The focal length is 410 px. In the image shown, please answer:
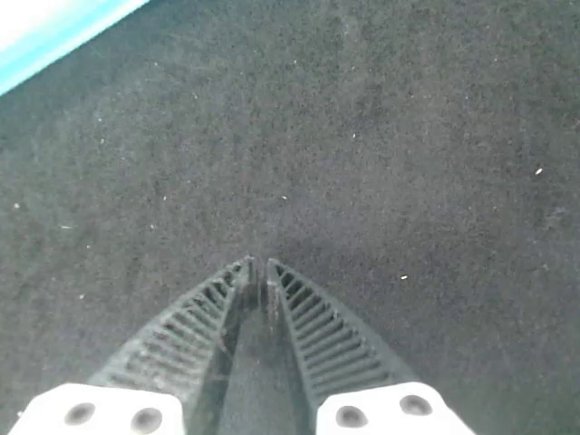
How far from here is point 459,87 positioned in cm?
15.4

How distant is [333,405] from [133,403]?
0.038 meters

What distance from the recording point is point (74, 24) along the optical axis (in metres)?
0.156

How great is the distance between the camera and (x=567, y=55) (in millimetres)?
154

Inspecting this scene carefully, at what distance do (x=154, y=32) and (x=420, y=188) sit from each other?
0.117 metres

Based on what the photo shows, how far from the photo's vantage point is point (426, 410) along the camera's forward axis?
81 millimetres

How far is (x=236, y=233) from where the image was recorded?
153 millimetres

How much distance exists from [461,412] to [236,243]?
3.90 inches

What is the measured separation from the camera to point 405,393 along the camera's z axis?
0.082 metres

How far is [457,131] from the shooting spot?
152 mm

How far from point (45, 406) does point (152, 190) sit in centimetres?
9.1

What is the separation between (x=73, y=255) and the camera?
0.154 m

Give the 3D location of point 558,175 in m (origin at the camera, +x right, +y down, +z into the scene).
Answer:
(0.100, -0.014, 0.150)

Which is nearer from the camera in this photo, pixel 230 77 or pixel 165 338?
pixel 165 338

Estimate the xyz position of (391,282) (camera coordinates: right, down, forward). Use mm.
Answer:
(39, 25, 149)

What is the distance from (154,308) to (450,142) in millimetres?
125

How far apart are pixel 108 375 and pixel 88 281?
0.247ft

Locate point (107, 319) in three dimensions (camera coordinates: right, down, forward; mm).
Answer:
(-65, 39, 152)

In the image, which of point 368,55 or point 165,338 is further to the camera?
point 368,55

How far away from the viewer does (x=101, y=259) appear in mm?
154

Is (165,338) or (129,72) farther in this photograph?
(129,72)
